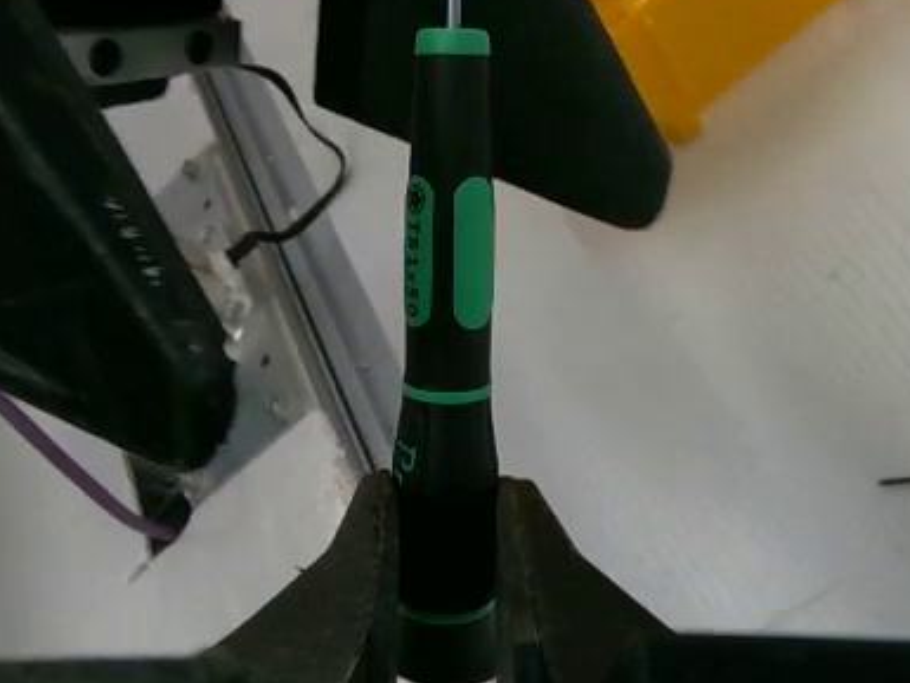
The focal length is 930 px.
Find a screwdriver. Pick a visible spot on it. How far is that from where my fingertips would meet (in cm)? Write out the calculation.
Where the fingertips would meet: pixel (448, 498), depth: about 14.9 cm
Screwdriver: pixel (445, 440), depth: about 13.3 cm
Ahead = object depth - fingertip depth = 13.3 - 14.9 = -1.6 cm
Right of the fingertips: about 0.0 cm
Down from the fingertips: about -1.1 cm
Total distance = sqrt(ahead^2 + right^2 + down^2) = sqrt((-1.6)^2 + 0.0^2 + (-1.1)^2) = 1.9 cm
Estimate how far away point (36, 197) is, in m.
0.08
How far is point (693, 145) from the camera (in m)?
0.37
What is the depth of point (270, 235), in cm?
48.2
